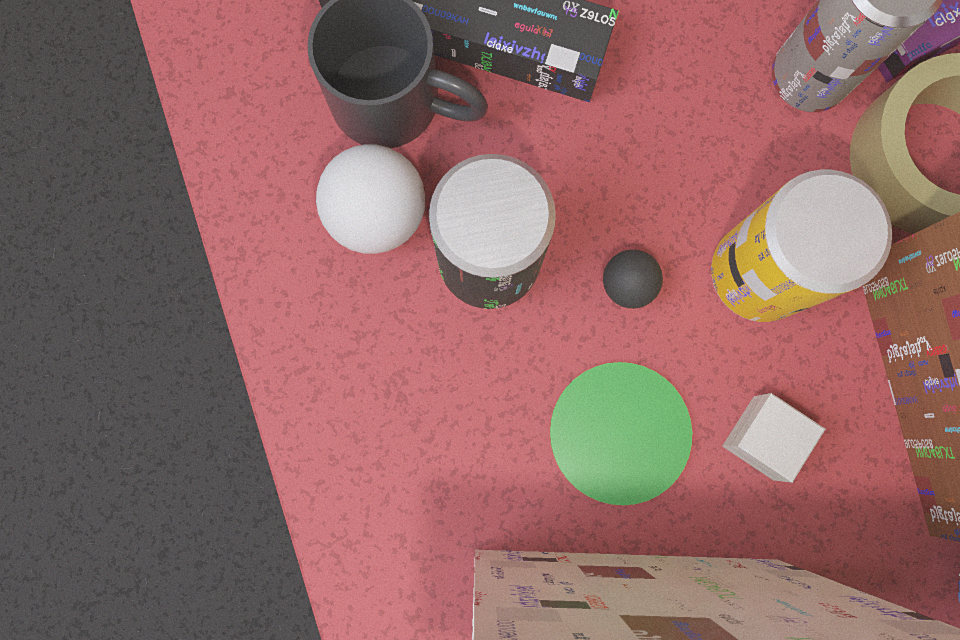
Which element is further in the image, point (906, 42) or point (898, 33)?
point (906, 42)

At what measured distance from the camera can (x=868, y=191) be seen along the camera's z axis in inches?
19.07

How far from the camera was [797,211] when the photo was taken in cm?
48.3

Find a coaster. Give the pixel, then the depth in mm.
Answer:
(621,433), 585 mm

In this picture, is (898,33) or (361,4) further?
(361,4)

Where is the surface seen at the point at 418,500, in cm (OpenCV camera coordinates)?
(-3.8, 11.3, 58.3)

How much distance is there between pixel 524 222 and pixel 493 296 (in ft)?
0.24

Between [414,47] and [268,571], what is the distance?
85.6 centimetres

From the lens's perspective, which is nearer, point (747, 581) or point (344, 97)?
point (747, 581)

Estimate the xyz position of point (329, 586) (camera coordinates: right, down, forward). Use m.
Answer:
(-0.093, 0.165, 0.575)

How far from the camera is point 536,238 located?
1.576ft

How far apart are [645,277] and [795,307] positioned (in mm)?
88

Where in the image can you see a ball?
[632,279]

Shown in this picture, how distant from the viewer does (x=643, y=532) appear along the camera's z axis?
0.58 meters

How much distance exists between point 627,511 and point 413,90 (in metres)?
0.29

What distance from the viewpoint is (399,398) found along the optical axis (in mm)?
591

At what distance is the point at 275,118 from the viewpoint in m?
0.61

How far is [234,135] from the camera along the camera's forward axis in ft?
2.01

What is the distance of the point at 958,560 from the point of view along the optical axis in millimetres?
579
